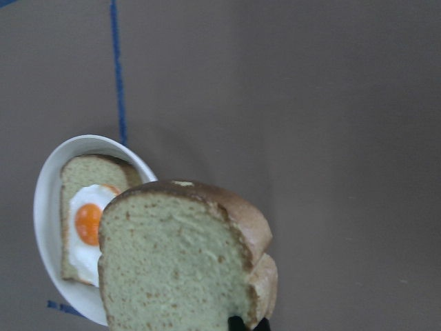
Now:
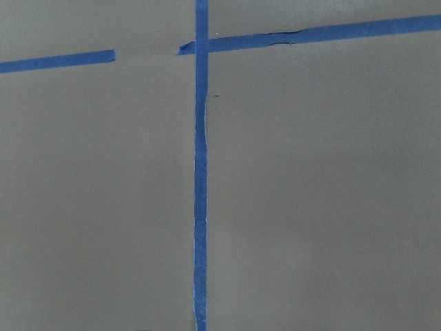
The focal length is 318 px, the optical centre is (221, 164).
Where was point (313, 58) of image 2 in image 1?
out of view
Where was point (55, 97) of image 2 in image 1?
out of view
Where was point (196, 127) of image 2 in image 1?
out of view
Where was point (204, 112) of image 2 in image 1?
out of view
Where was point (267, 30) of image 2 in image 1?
out of view
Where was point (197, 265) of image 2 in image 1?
out of view
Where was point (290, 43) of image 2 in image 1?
out of view
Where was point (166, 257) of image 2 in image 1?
out of view
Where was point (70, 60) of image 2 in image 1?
out of view
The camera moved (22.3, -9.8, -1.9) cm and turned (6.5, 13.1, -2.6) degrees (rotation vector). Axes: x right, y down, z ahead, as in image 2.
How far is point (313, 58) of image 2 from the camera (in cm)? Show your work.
Match in image 1: out of view, so can't triangulate
Depth by eye ≈ 22.1 cm
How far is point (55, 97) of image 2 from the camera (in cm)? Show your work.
Match in image 1: out of view, so can't triangulate
Depth by eye ≈ 27.0 cm
